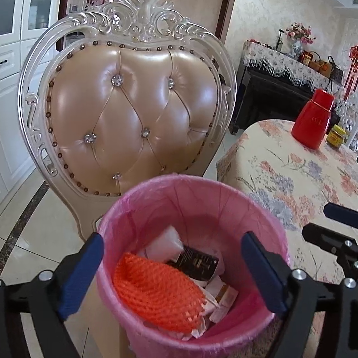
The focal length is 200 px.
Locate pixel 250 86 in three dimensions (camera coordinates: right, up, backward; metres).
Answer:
(0.839, 1.071, -2.041)

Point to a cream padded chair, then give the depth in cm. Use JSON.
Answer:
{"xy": [128, 112], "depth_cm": 38.5}

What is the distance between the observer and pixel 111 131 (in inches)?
15.22

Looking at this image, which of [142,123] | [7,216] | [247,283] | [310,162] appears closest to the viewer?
[247,283]

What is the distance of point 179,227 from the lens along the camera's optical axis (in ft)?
1.175

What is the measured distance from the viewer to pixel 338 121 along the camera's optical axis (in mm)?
2070

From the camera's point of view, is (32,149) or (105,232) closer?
(105,232)

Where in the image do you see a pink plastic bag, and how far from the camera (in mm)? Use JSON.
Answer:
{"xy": [267, 225], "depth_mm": 260}

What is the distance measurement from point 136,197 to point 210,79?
37.6cm

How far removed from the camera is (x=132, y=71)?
354 mm

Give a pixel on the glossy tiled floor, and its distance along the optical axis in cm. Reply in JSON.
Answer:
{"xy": [15, 246], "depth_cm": 81.6}

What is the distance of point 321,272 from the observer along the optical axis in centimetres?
24.6

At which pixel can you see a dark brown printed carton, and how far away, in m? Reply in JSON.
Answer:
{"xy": [196, 262], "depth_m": 0.306}

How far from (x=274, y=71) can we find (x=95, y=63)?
243.5cm

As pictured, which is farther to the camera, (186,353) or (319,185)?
(319,185)

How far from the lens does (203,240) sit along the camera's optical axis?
0.367 m

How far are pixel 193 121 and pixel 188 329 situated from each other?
0.445m

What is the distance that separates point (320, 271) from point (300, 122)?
59.9 centimetres

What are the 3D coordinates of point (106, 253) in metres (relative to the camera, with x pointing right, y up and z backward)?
(-0.078, -0.080, -0.194)

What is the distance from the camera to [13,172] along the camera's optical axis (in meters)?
1.028

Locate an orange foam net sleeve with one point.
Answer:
(155, 290)

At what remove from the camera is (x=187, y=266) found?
11.99 inches
